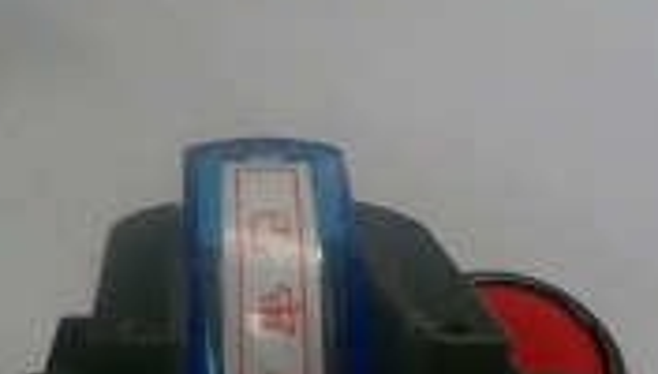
Could you estimate how far pixel <24, 50> is from the camera? -> 37.7 centimeters
What's farther from the viewpoint: the stamp seen at <278, 349> or pixel <151, 196>? -> pixel <151, 196>
Tell me if pixel <80, 125> is farther away than pixel <345, 342>. -> yes
How far do you reckon the stamp seen at <278, 349> is from pixel <345, 342>? -> 0.7 centimeters
What's the distance to pixel <637, 102> from the camera position? -> 36.8 centimeters
